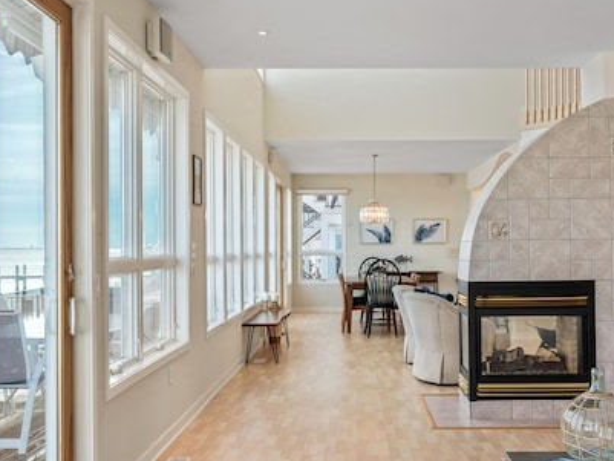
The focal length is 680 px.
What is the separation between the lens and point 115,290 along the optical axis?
3.64 metres

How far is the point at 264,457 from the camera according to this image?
393cm

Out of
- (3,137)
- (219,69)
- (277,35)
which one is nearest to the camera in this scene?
(3,137)

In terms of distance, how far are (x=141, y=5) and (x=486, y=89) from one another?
5341 millimetres

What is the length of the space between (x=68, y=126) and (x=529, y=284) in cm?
322

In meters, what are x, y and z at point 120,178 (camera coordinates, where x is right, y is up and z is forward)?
(-0.99, 0.28, 3.71)

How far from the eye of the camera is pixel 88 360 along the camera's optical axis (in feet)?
9.99

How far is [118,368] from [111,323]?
263 mm

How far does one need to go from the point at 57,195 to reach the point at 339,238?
9763 mm

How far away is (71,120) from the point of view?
9.91 ft

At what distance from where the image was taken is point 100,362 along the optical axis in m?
3.18

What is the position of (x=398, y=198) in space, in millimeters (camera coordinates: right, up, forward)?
(1684, 588, 12411)

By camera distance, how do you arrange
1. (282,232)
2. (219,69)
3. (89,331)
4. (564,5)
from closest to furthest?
1. (89,331)
2. (564,5)
3. (219,69)
4. (282,232)

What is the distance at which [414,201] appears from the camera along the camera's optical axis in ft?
40.7

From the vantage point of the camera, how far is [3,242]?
251 centimetres

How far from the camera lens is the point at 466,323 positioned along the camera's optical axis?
485cm

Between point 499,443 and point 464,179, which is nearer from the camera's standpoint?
point 499,443

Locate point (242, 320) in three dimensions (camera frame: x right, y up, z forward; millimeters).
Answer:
(-652, -926, 7062)

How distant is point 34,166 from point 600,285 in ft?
12.4

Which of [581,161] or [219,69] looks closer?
[581,161]

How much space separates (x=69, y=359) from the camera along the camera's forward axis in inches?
118

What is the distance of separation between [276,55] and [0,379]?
322 cm

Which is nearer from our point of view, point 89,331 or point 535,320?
point 89,331
